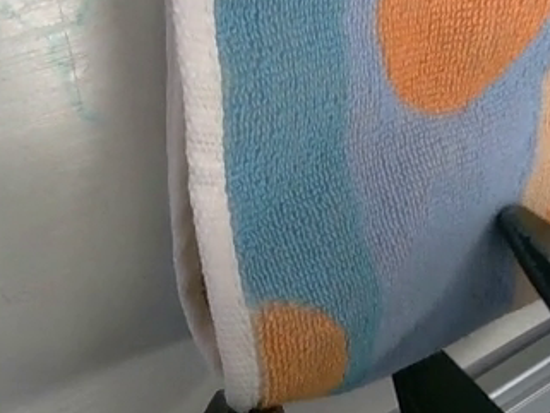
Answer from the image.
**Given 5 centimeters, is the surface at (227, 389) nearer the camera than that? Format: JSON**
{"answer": false}

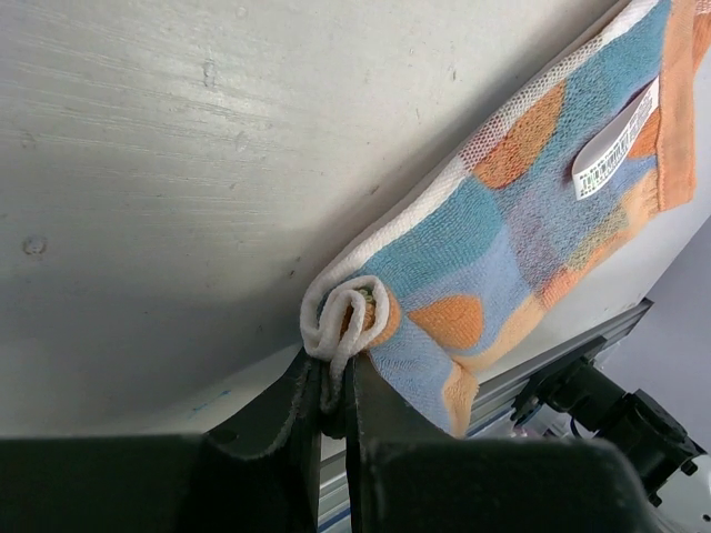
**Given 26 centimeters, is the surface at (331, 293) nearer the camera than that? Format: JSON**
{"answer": true}

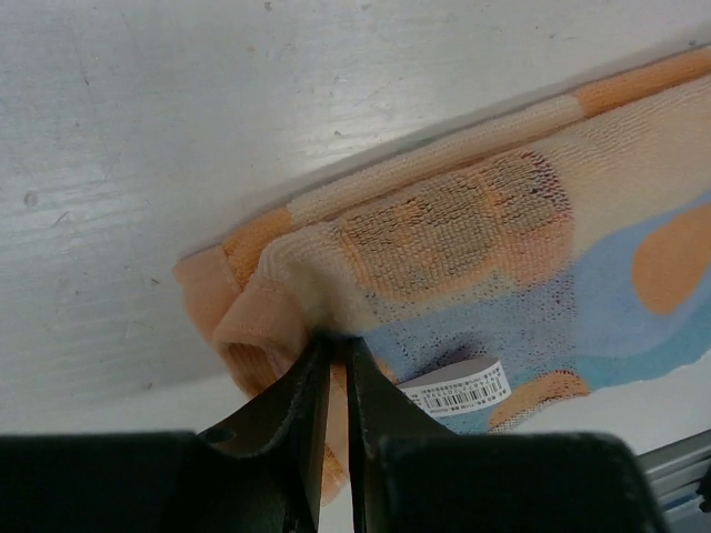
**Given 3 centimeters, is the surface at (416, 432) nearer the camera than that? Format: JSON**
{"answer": false}

